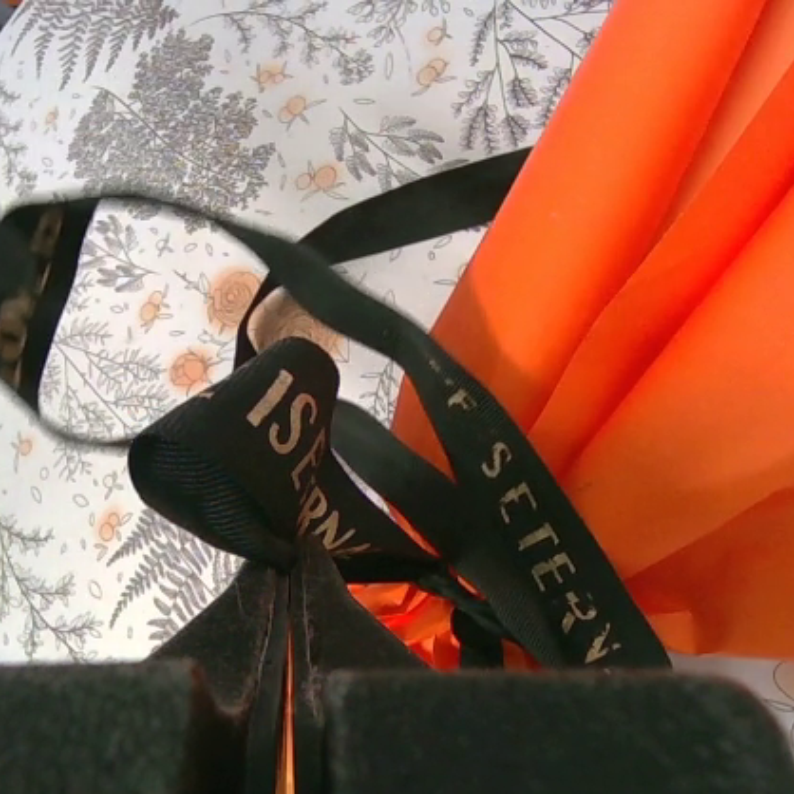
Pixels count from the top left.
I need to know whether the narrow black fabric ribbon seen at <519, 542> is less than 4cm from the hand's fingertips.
no

